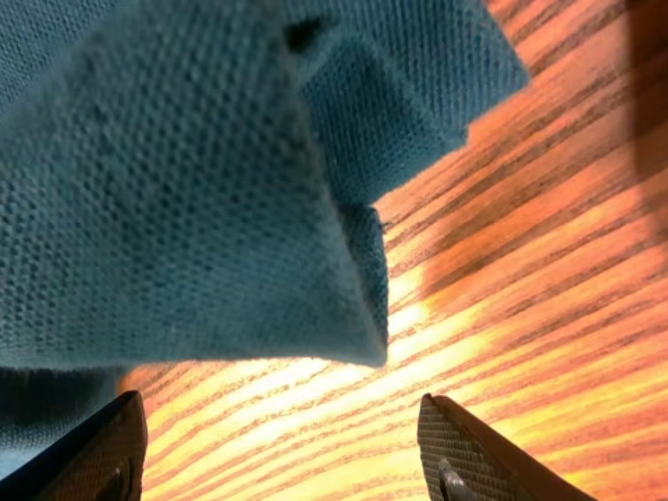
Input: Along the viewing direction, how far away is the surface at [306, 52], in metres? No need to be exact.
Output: 0.07 m
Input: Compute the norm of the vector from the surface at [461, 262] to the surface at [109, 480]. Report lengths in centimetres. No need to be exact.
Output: 8 cm
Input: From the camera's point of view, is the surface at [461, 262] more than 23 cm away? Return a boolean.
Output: false
